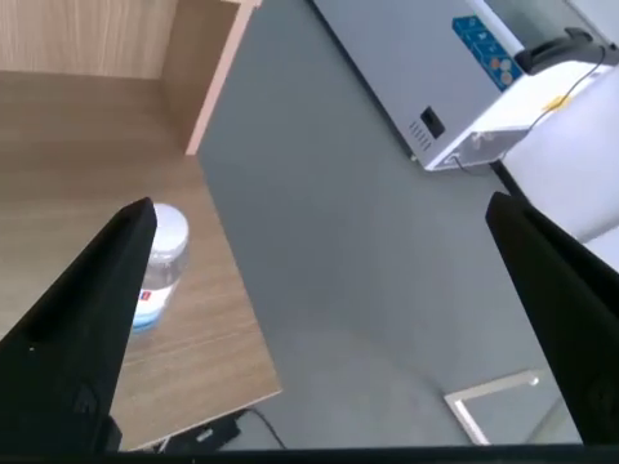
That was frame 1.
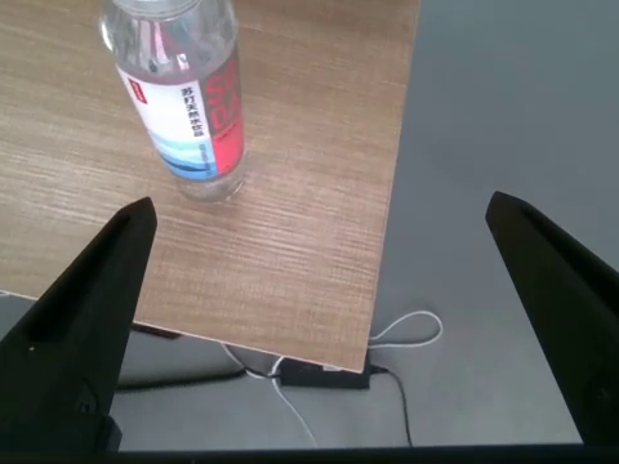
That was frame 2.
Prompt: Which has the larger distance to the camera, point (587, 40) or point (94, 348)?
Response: point (587, 40)

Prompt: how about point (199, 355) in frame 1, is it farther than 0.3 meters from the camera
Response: yes

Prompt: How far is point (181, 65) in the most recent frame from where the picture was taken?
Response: roughly 0.16 meters

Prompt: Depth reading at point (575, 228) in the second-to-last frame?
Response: roughly 2.24 meters

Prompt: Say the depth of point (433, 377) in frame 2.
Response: roughly 1.05 meters

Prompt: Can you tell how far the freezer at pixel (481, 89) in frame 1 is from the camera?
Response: roughly 1.79 meters

